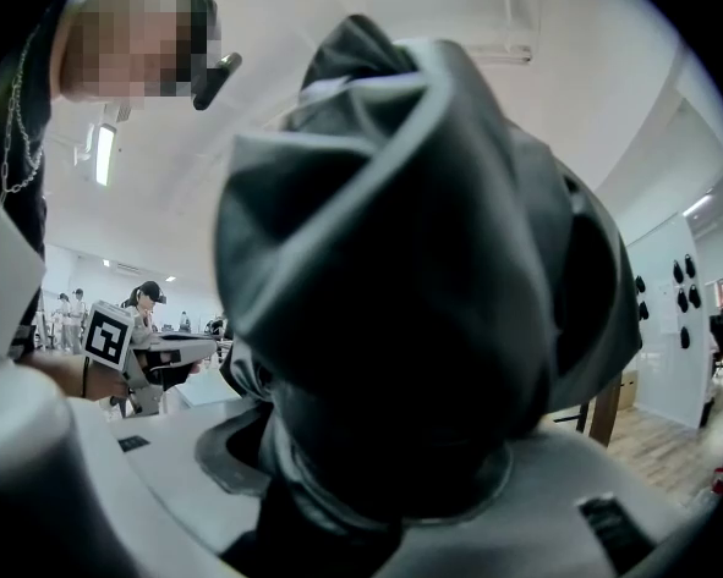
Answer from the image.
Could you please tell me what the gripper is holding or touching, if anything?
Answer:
A bunched-up black item
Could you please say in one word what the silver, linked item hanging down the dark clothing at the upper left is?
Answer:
Chain
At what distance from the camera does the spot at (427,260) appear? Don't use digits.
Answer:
Seven centimetres
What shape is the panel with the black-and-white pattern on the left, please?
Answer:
The patterned panel is square.
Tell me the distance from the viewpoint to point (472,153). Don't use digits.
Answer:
Seven centimetres
